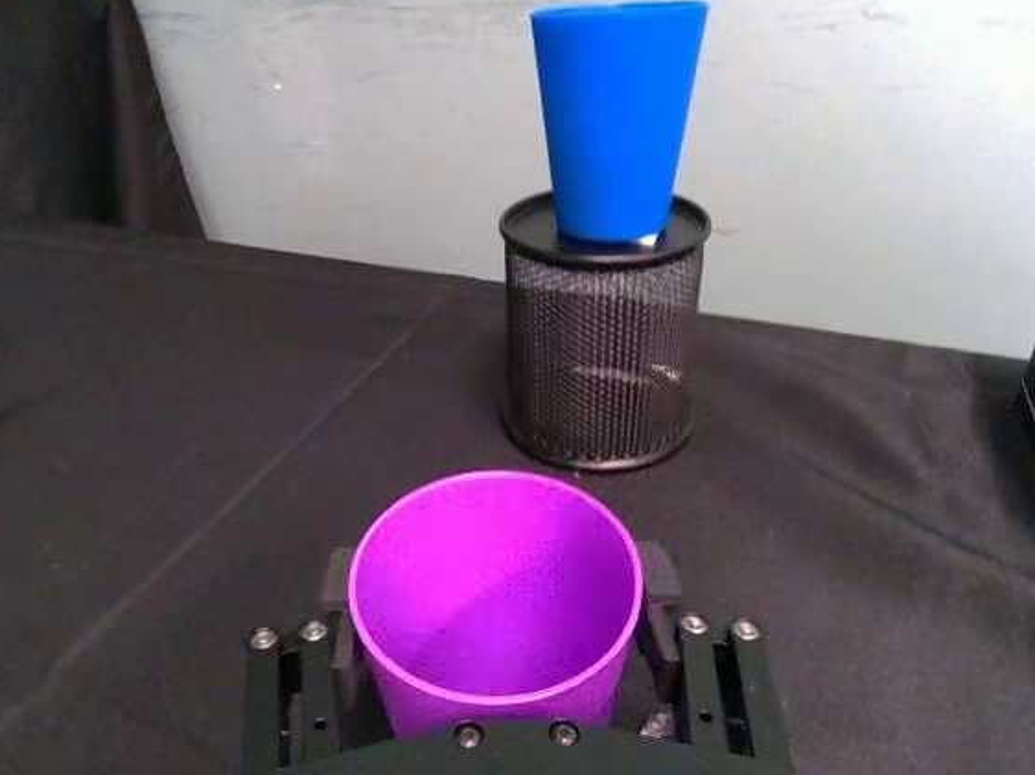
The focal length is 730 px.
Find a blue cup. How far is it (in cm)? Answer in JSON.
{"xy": [616, 65], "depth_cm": 24.4}
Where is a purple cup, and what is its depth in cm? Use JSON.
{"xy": [496, 582], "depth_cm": 16.9}
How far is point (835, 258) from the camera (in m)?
0.64
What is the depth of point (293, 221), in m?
0.94
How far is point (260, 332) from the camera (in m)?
0.44
